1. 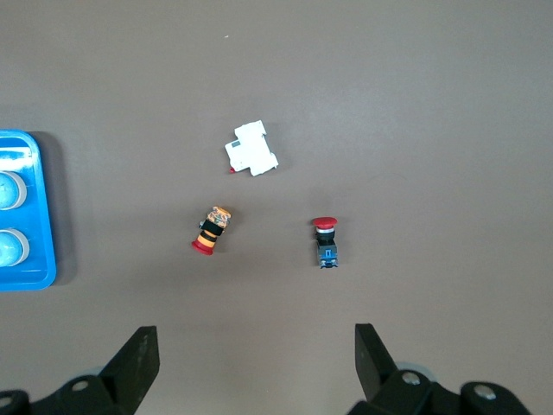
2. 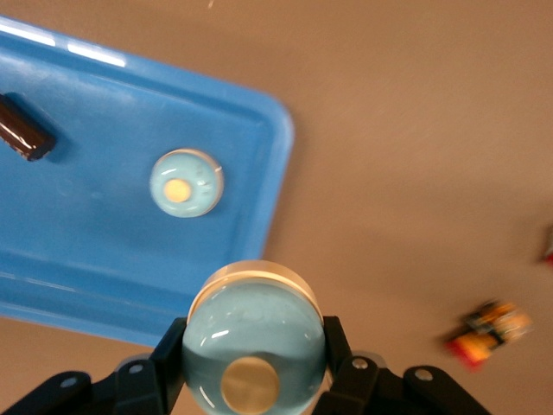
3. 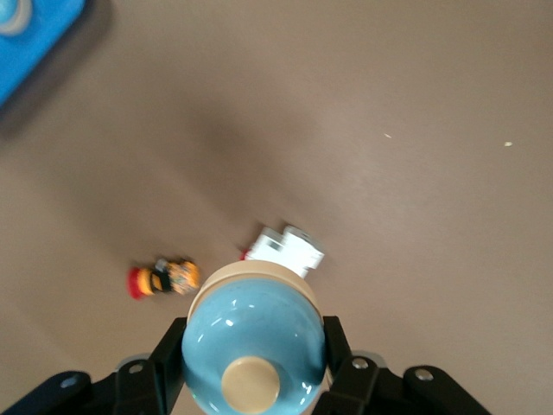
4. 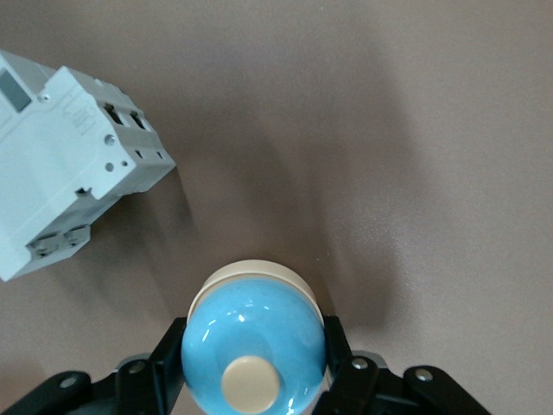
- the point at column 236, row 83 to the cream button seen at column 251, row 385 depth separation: 1.1 in
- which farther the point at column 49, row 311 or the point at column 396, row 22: the point at column 49, row 311
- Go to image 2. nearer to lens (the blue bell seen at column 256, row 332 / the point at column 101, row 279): the blue bell seen at column 256, row 332
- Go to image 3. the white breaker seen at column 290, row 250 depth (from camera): 14.3 in
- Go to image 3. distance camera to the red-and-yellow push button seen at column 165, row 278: 15.2 in
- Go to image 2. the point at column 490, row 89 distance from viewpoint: 12.5 in
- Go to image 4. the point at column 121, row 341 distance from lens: 6.5 in
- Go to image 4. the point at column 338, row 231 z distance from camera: 5.8 in
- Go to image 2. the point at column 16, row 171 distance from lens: 12.6 in
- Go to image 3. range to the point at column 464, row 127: 14.0 in
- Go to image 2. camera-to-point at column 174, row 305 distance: 14.2 in
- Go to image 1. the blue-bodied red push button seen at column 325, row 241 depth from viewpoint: 21.0 in
